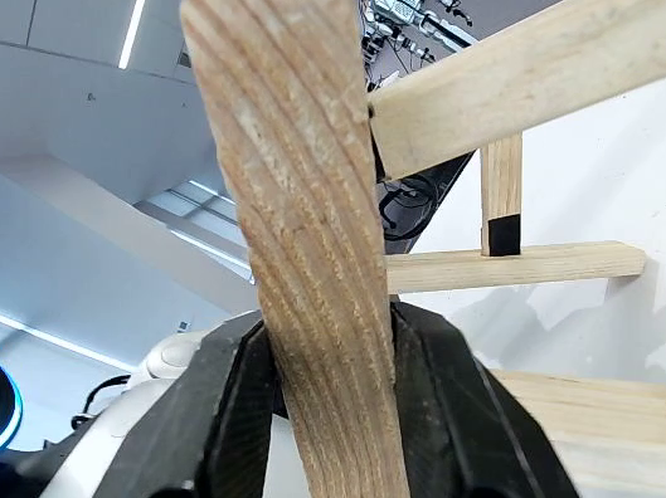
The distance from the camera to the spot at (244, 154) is 7.9 centimetres.
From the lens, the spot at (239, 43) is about 7.7 centimetres away.
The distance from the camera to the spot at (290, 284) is 8.0 centimetres.
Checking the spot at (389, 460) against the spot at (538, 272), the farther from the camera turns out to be the spot at (538, 272).
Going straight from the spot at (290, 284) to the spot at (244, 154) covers 2.8 centimetres.
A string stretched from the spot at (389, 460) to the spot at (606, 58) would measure 10.0 centimetres.
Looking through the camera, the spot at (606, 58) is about 8.3 centimetres away.
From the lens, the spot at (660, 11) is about 7.8 centimetres away.
